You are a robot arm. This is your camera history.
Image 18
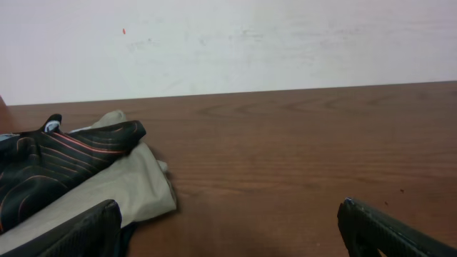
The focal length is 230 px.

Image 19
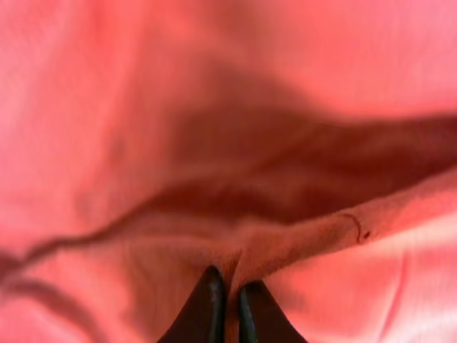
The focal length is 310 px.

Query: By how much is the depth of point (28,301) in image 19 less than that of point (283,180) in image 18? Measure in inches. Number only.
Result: 6.7
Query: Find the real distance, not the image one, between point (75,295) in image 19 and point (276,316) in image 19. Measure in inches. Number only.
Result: 5.5
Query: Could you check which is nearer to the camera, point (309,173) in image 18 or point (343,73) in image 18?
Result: point (309,173) in image 18
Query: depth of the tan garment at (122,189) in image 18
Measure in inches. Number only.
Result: 9.6
